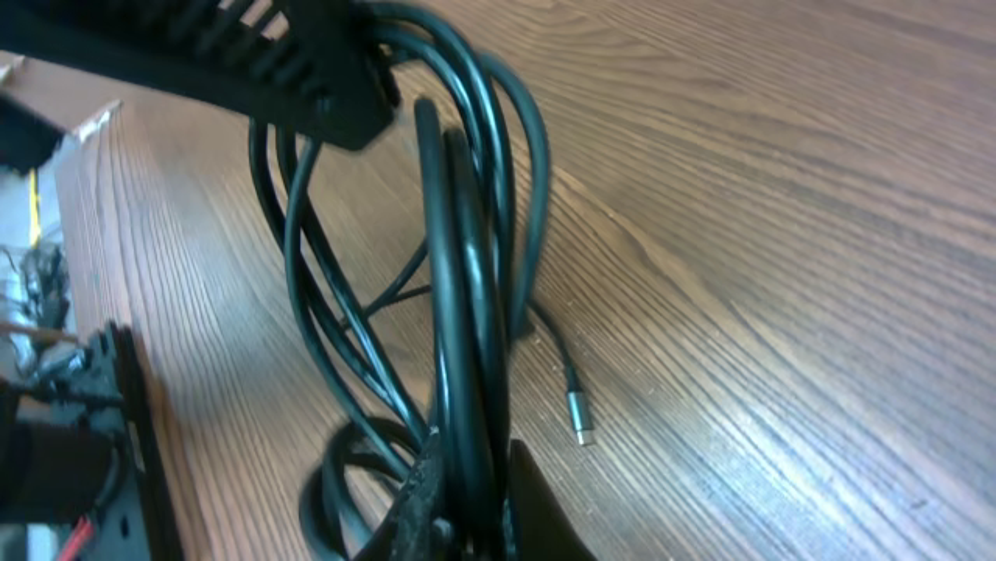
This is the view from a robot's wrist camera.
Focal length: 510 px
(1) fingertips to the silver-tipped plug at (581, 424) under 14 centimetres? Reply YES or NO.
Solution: NO
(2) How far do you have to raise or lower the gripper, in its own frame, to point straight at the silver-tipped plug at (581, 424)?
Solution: down 11.7 centimetres
